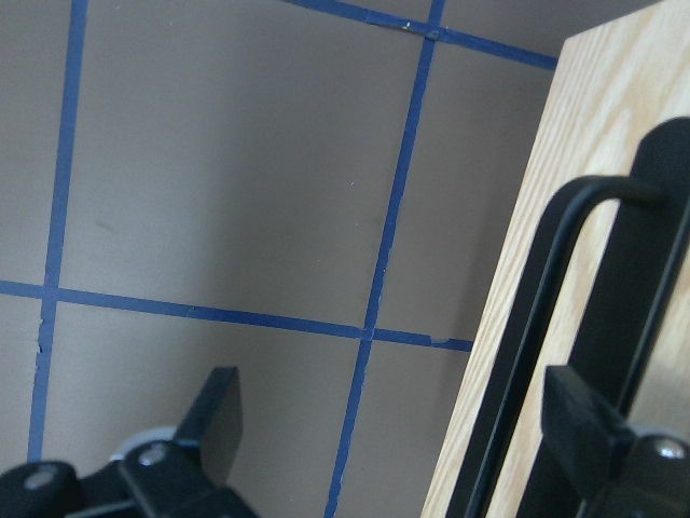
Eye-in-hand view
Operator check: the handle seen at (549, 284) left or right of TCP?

right

